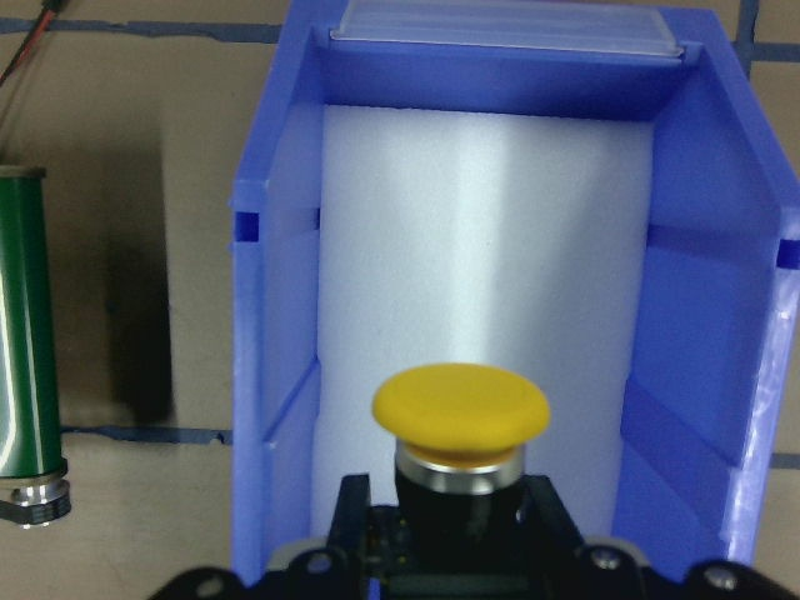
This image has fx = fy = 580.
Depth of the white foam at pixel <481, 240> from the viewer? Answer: 0.309 metres
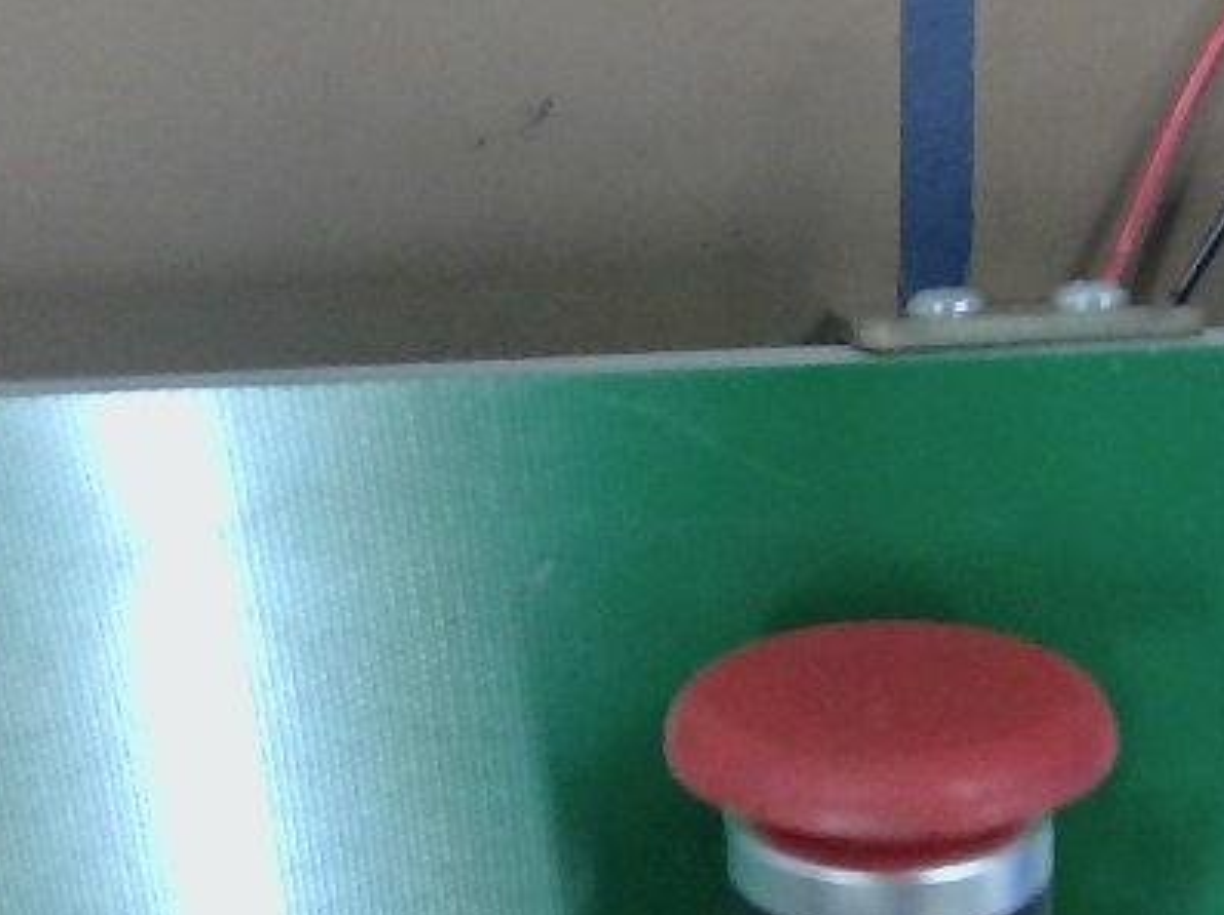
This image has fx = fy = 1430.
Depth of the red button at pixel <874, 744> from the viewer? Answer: 0.123 metres
